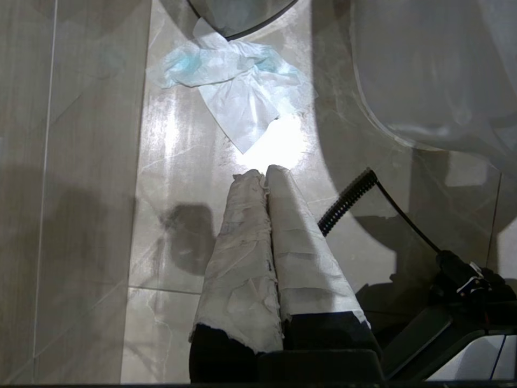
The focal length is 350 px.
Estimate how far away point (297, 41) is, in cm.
59.0
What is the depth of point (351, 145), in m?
0.596
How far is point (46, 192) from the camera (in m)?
0.333
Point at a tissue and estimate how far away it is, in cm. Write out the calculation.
Location: (254, 88)
Edge pixels: (210, 110), (262, 44)
Size in the image = sqrt((262 - 210)^2 + (110 - 44)^2) = 84 px
True size: about 13.9 cm
Depth = focal length * true size / size in the image = 350 * 13.9 / 84 = 57.9 cm
